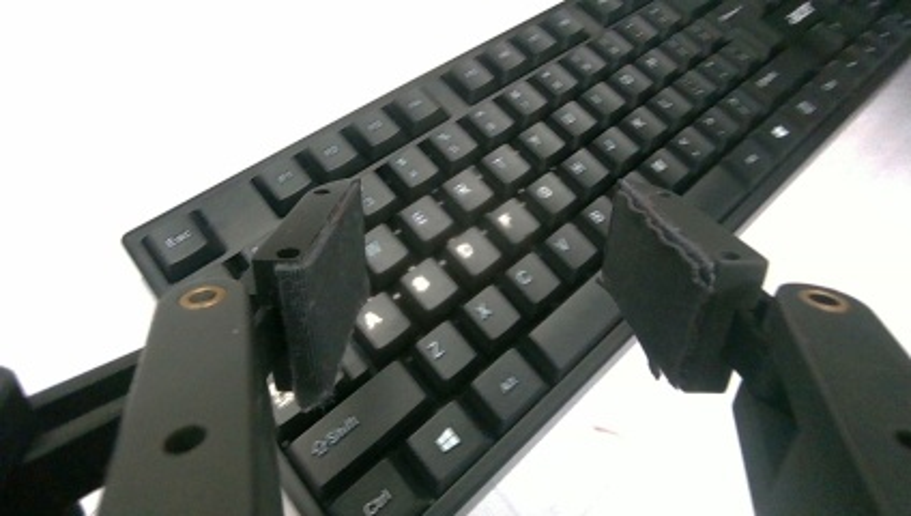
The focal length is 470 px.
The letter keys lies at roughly 0.15 meters from the camera.
